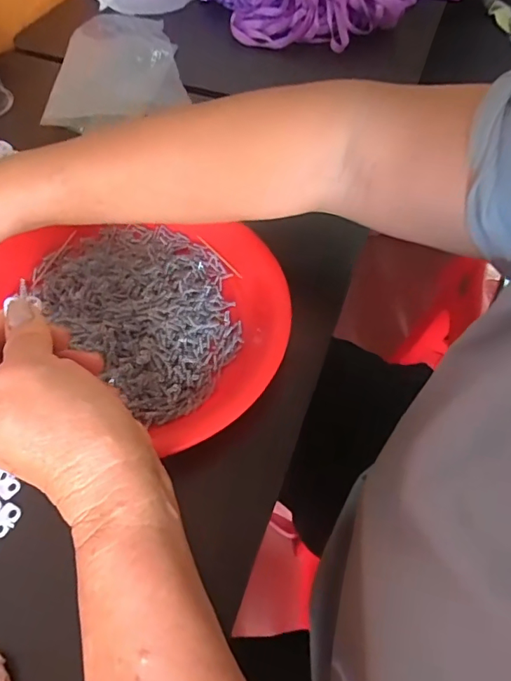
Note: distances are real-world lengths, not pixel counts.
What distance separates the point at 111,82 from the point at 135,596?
50.4 cm

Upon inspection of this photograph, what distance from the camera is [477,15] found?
3.334 feet

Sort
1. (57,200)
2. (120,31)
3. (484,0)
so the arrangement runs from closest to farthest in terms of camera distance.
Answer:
(57,200) < (120,31) < (484,0)

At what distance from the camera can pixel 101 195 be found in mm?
294

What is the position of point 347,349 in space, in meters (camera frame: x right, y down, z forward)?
(0.107, 0.012, 0.586)

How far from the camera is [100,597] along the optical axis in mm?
188

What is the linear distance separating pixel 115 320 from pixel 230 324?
82mm

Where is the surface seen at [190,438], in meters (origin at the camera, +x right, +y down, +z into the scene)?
(-0.041, 0.059, 0.287)

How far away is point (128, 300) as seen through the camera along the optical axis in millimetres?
344

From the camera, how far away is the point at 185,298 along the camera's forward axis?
0.353 metres

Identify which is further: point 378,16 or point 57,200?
point 378,16

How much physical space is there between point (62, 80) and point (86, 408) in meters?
0.436

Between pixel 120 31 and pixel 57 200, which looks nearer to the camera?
pixel 57 200

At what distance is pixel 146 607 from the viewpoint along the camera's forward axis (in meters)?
0.188

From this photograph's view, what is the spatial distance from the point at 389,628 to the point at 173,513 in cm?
13.7

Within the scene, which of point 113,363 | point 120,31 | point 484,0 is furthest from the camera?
point 484,0

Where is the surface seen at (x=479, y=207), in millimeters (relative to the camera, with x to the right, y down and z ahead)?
(113, -68, 251)

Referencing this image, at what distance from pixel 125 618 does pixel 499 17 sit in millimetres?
1249

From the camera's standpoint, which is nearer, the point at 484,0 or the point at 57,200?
the point at 57,200

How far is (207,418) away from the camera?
0.988 ft

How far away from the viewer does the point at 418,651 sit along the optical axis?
0.780ft

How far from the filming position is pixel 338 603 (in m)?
0.363

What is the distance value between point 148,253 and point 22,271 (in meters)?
0.102
